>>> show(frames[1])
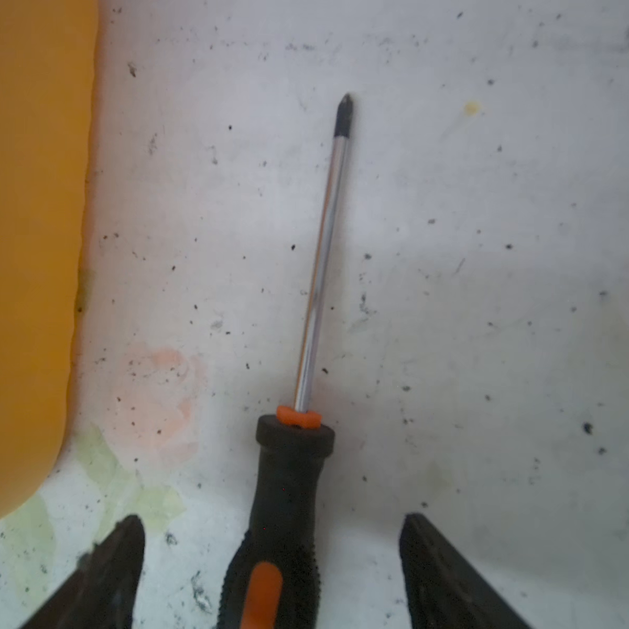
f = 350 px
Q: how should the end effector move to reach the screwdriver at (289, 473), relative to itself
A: 5 mm to the right; 2 mm up; 15 mm forward
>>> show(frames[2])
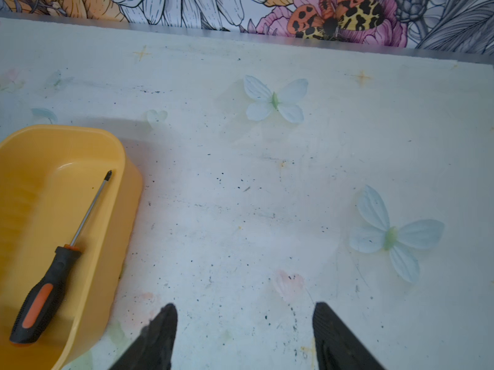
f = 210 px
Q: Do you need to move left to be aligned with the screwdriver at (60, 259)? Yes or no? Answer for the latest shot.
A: Yes
